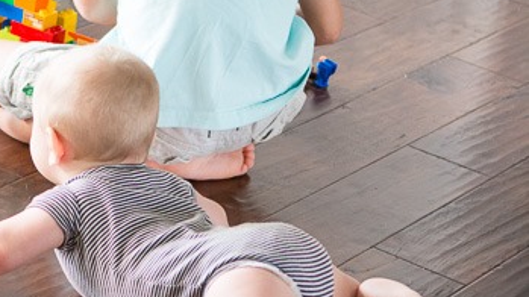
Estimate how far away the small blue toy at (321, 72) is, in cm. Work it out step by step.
Edge pixels: (329, 58), (313, 88)
True size ≈ 4.7 cm
Apparent size = √((329 - 313)² + (88 - 58)²) = 34 px
Focal length ≈ 2840 px
Depth = focal length · true size / apparent size = 2840 · 4.7 / 34 = 392.6 cm
